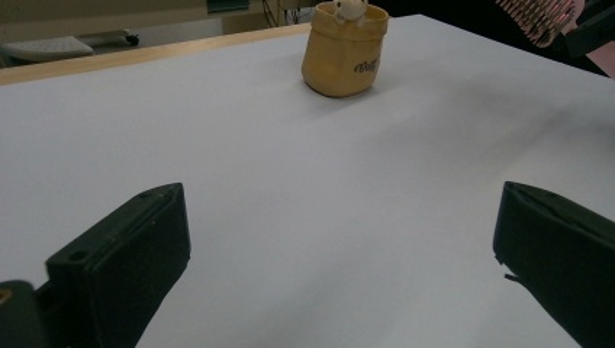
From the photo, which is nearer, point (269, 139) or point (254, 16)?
point (269, 139)

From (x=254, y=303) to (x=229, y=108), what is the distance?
196 mm

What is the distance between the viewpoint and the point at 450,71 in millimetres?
426

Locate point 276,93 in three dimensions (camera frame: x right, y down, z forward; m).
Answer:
(-0.032, -0.084, 0.329)

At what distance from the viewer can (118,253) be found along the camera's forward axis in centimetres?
6.1

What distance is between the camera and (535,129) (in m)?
0.322

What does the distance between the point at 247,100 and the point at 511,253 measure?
27.1cm

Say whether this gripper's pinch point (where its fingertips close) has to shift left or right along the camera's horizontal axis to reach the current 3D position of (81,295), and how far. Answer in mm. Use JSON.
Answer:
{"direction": "left", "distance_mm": 50}

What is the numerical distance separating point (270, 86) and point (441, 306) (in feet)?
0.865

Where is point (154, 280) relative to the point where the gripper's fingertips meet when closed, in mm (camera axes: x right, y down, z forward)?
(-46, 18, -40)

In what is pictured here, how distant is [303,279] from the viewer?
17.0cm

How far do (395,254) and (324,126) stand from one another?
0.140 meters

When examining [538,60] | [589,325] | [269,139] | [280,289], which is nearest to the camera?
[589,325]

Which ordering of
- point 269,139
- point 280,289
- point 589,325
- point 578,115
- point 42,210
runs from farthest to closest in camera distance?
point 578,115 → point 269,139 → point 42,210 → point 280,289 → point 589,325

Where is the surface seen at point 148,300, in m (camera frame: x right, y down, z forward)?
(-0.035, 0.029, 0.070)

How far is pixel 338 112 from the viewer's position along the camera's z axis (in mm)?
311

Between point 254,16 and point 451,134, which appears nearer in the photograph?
point 451,134

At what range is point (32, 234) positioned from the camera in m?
0.174

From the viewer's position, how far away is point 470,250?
19.5 cm

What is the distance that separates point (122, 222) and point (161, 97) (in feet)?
0.874

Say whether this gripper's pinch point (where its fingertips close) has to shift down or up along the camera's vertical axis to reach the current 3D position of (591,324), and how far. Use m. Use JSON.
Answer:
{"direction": "down", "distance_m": 0.024}

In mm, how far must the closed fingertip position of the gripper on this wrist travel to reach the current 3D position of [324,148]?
152

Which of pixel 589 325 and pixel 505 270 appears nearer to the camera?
pixel 589 325

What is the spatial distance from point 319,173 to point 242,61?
0.217 metres

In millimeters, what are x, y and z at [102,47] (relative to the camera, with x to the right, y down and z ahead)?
(-1169, -724, 1782)

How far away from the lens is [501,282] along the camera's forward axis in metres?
0.180

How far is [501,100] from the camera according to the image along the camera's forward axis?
370mm
